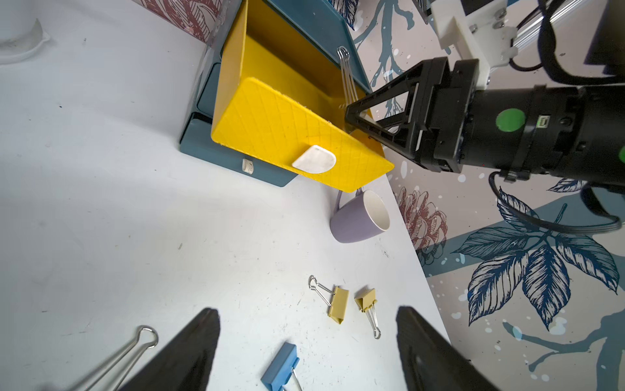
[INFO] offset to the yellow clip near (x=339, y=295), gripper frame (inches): right 2; down 10; forward 8
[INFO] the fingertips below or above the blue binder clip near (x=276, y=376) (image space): above
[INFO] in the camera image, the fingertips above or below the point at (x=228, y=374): above
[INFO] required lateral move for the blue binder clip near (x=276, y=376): left
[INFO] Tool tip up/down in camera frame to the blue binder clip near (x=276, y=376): down
